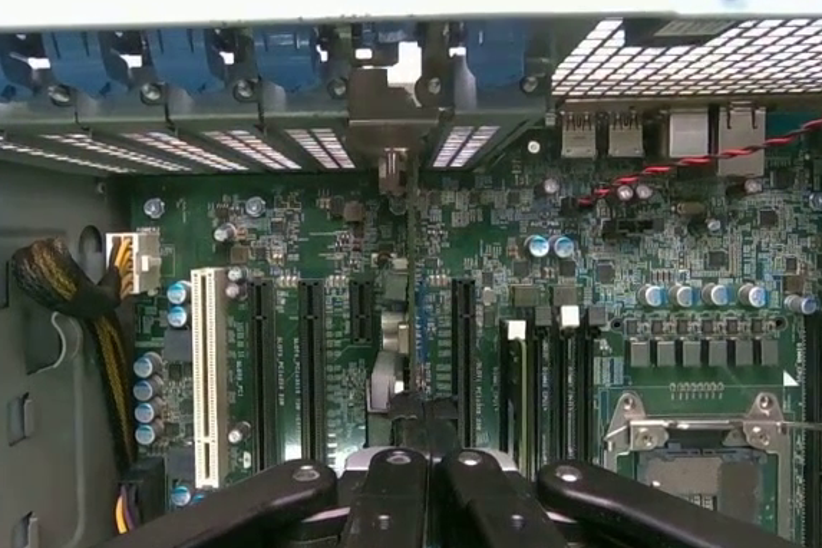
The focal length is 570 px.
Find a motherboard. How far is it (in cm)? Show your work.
Position in the image: (620, 332)
Opposite edges: (137, 302), (805, 338)
Apparent size = √((805 − 137)² + (338 − 302)²) = 669 px
True size ≈ 27.3 cm
Depth = focal length × true size / apparent size = 570 × 27.3 / 669 = 23.3 cm
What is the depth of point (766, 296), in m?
0.226
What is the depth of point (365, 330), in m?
0.227
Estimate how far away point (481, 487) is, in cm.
9.8
